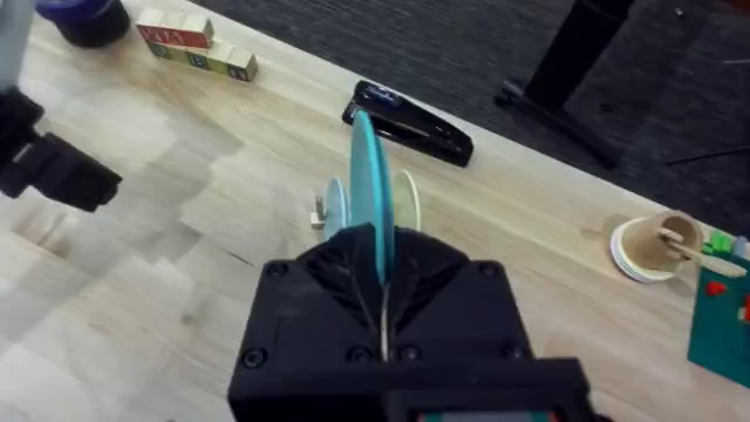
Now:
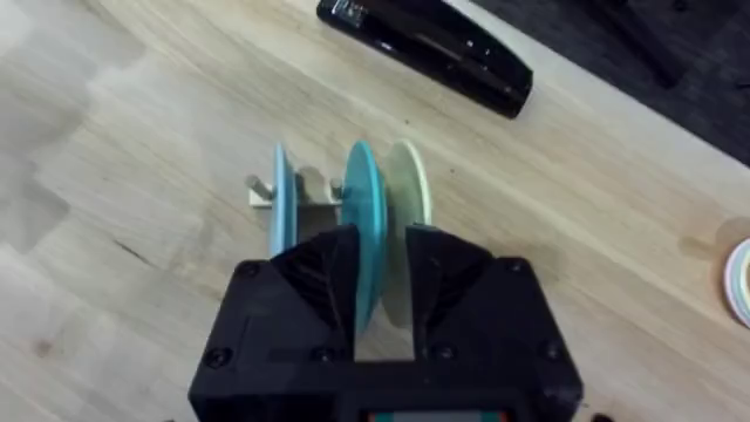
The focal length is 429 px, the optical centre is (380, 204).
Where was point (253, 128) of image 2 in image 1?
[309, 183]
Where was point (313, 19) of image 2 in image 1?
[340, 122]
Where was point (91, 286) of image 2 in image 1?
[215, 280]
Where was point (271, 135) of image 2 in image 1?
[320, 186]
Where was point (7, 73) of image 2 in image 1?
[163, 163]
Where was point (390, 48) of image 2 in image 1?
[387, 133]
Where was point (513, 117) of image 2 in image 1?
[465, 167]
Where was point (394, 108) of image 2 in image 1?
[392, 166]
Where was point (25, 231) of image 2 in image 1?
[174, 250]
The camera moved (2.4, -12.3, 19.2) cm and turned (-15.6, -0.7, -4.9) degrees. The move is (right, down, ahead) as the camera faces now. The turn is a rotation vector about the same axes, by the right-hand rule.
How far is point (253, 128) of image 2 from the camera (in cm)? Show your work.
Match in image 1: (309, 183)
Lens distortion: small
With the camera's turn undone = (309, 183) rotated by (15.6, 0.7, 4.9) degrees = (318, 55)
Disparity in y = 55 - 128 = -73 px
Pixels from centre = 55 - 204 = -149 px
Depth = (focal length * move down - pixels from centre * move ahead) / disparity = (429 * (-12.3) - (-149) * 19.2) / (-73) = (-5276.7 - (-2860.8)) / (-73) = -2415.9 / (-73) = 33.1 cm
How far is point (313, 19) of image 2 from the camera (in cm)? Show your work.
Match in image 1: (340, 122)
Lens distortion: small
With the camera's turn undone = (340, 122) rotated by (15.6, 0.7, 4.9) degrees = (355, -12)
Disparity in x = 355 - 313 = 42 px
Pixels from centre = 355 - 380 = -25 px
Depth = (focal length * move right - pixels from centre * move ahead) / disparity = (429 * 2.4 - (-25) * 19.2) / 42 = (1029.6 - (-480)) / 42 = 1509.6 / 42 = 35.9 cm
